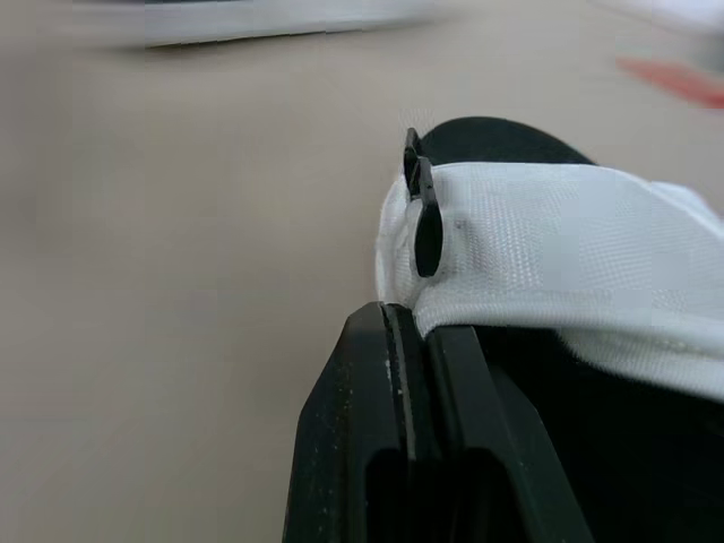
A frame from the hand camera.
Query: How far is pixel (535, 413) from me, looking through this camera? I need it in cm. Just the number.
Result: 6.2
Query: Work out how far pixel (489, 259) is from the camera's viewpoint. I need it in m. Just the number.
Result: 0.085
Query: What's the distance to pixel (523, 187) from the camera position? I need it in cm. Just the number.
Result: 11.4
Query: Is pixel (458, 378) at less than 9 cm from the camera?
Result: Yes
